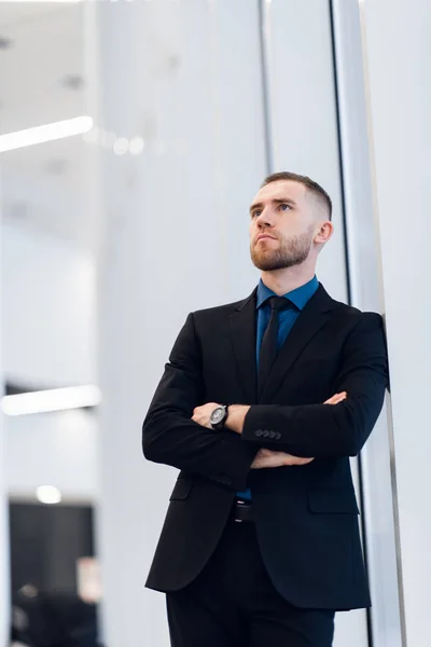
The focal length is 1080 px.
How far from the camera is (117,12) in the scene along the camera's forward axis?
7.23 m

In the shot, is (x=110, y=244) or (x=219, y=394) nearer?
(x=219, y=394)

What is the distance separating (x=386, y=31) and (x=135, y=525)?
4.18 m

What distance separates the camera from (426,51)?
2.94m

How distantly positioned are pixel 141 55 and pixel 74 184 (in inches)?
226

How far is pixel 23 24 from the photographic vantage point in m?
8.46

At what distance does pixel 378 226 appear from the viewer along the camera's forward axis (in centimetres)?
293

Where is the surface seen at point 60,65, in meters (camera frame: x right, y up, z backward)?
(-1.33, 2.23, -9.31)

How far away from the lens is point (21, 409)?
1309 centimetres

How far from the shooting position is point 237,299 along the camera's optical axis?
4.30 meters

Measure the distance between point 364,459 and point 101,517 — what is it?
13.8ft

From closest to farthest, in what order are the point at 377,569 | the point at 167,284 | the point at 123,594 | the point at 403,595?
1. the point at 403,595
2. the point at 377,569
3. the point at 167,284
4. the point at 123,594

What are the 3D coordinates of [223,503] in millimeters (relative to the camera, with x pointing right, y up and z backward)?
(18, -402, -2418)

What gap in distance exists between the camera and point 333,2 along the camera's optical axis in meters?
4.10

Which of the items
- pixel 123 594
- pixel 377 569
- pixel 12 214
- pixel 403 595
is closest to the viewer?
pixel 403 595

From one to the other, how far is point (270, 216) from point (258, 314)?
0.82 ft

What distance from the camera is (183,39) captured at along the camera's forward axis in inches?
210

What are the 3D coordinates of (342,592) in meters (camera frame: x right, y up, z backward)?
(0.27, -0.58, -2.33)

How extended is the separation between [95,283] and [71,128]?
330cm

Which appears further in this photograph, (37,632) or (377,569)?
(37,632)

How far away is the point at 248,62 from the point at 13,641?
6063mm

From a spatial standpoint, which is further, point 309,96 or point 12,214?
point 12,214

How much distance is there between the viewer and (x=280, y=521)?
93.0 inches
